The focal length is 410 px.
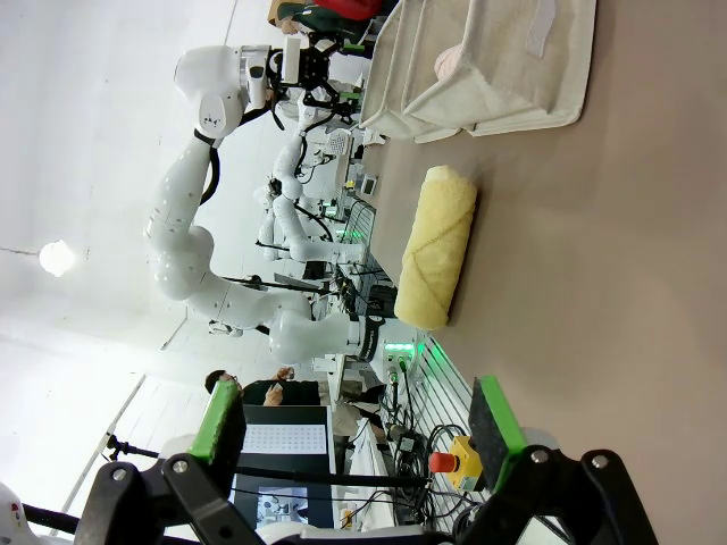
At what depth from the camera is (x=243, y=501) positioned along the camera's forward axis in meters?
1.122

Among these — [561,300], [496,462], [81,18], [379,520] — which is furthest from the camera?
[81,18]

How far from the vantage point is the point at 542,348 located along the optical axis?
36.0 cm

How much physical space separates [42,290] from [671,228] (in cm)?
563.1

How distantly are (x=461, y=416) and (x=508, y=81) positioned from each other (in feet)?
2.153

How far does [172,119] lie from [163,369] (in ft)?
8.630

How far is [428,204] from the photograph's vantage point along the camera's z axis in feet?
1.791

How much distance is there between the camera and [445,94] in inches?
15.53

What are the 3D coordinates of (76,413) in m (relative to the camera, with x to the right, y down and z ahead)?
(-2.489, 1.153, 2.795)

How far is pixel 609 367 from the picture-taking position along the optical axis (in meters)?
0.269

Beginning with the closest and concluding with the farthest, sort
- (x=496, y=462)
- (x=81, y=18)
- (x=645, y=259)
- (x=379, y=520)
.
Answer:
(x=496, y=462), (x=645, y=259), (x=379, y=520), (x=81, y=18)

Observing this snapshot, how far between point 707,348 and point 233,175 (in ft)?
15.113

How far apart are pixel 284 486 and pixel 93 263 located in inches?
163.90

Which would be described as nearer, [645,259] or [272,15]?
[645,259]

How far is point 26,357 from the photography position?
309.9 centimetres

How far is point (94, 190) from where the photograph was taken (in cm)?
382.5

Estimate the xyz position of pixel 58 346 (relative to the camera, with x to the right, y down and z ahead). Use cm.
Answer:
(-325.1, 70.4, 345.9)

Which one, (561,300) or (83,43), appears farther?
(83,43)

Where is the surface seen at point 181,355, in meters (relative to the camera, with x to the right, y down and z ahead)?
(-1.979, 0.814, 4.080)

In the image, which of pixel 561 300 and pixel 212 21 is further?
pixel 212 21

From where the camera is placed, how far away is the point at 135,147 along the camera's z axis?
3.806 meters

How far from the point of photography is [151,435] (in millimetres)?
2924

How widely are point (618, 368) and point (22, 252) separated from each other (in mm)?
5606
